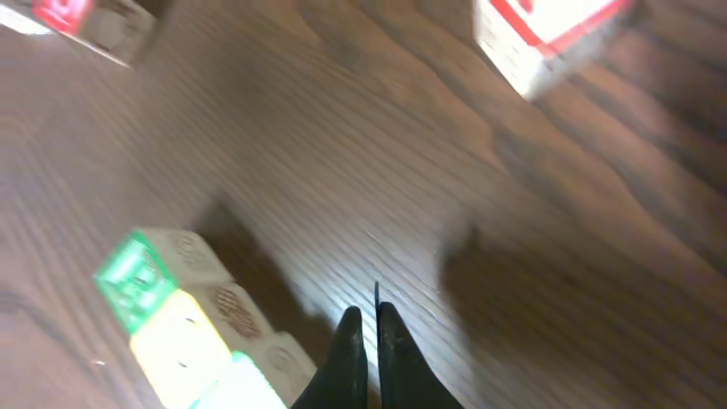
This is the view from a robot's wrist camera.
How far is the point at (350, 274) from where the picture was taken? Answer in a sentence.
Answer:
Its depth is about 0.140m.
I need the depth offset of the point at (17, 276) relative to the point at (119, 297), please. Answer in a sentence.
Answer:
The gap is 0.063m.
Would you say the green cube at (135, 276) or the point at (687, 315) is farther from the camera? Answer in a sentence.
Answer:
The green cube at (135, 276), it's more distant.
